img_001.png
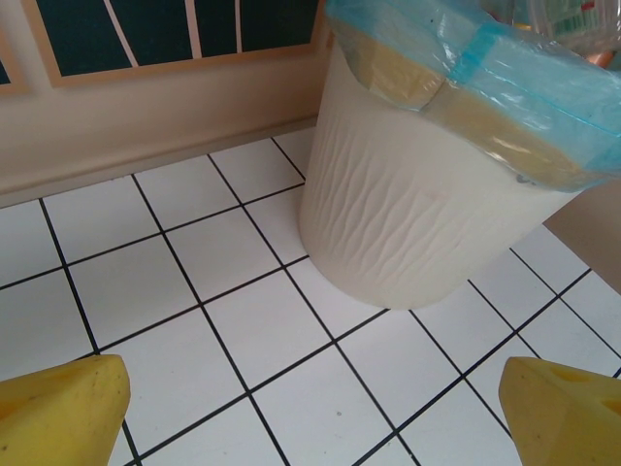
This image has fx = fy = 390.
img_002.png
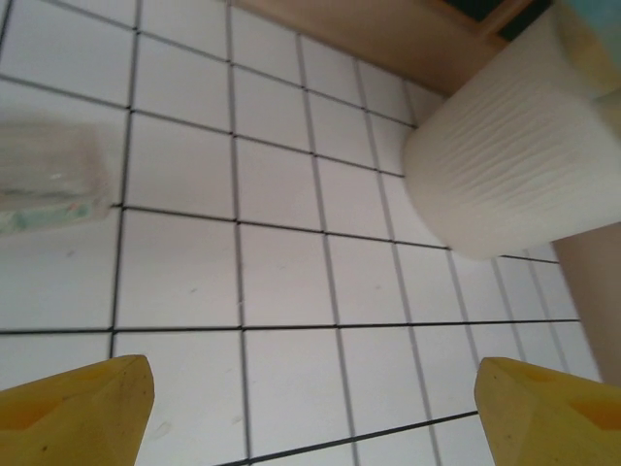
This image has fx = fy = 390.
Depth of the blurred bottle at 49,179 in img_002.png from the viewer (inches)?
11.5
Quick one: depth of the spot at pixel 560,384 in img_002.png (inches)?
2.9
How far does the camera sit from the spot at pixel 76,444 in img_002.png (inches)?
2.6
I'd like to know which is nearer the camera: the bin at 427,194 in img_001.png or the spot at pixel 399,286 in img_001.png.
bin at 427,194 in img_001.png
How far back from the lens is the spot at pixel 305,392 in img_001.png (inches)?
14.1
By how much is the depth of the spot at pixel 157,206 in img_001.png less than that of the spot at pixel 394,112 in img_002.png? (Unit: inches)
5.0
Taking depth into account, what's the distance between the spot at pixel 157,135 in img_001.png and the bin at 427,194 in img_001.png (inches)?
14.4
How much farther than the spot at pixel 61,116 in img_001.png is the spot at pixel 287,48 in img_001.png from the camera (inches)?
4.0
